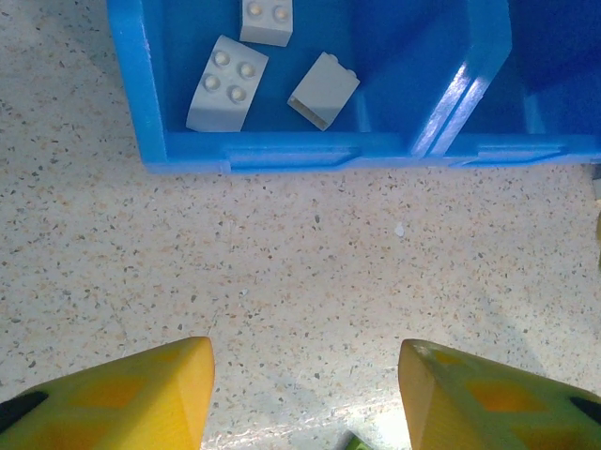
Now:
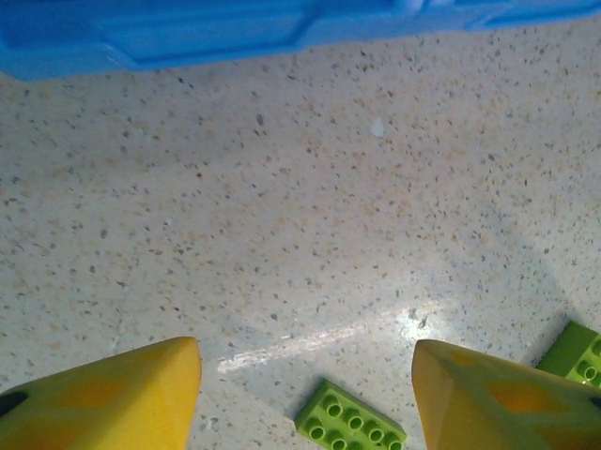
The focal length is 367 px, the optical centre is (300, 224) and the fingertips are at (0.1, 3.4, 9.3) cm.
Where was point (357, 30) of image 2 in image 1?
[385, 162]
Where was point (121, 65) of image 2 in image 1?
[223, 170]
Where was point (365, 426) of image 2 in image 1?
out of view
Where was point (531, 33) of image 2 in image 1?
[501, 170]
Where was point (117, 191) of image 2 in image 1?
[208, 266]
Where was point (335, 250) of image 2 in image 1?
[366, 322]
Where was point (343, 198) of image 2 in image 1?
[373, 280]
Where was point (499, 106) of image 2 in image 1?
[483, 218]
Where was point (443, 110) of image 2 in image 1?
[445, 219]
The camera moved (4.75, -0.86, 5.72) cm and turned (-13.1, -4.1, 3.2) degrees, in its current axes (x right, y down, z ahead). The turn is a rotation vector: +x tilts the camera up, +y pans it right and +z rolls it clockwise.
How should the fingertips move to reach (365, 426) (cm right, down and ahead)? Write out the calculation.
Same point in image 1: out of view, so can't triangulate
Estimated depth ~ 21.2 cm
Right of the camera = (x - centre x) * depth / focal length = (365 - 300) * 21.2 / 367 = 3.8 cm
Down from the camera = (y - centre y) * depth / focal length = (426 - 224) * 21.2 / 367 = 11.7 cm
Offset = (right, down, depth) - fingertips = (3.8, 11.7, 21.2) - (0.1, 3.4, 9.3) = (3.7, 8.3, 11.9) cm
Between the fingers? no
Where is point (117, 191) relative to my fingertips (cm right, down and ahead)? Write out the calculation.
Same point in image 1: (208, 266)
Lens distortion: small
With the camera's turn undone = (208, 266) rotated by (13.1, 4.1, -3.2) degrees = (236, 186)
Disparity in x = 236 - 117 = 119 px
Pixels from centre = 236 - 300 = -64 px
Depth = (focal length * move right - pixels from centre * move ahead) / disparity = (367 * 4.75 - (-64) * 5.72) / 119 = (1743.25 - (-366.08)) / 119 = 2109.33 / 119 = 17.7 cm
Right of the camera = (x - centre x) * depth / focal length = (117 - 300) * 17.7 / 367 = -8.8 cm
Down from the camera = (y - centre y) * depth / focal length = (191 - 224) * 17.7 / 367 = -1.6 cm
Offset = (right, down, depth) - fingertips = (-8.8, -1.6, 17.7) - (0.1, 3.4, 9.3) = (-8.9, -5.0, 8.4) cm
Between the fingers? no
